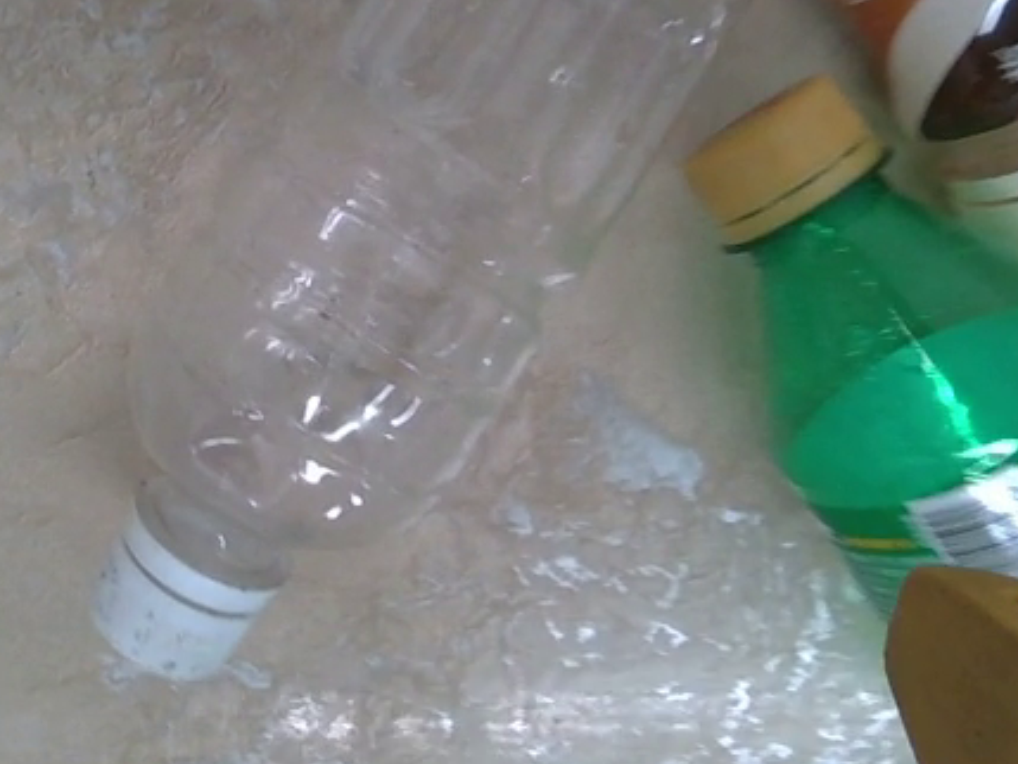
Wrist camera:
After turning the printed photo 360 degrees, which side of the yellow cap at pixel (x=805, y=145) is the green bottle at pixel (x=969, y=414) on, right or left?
Right
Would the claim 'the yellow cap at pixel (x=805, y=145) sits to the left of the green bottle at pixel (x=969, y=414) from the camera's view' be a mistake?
No
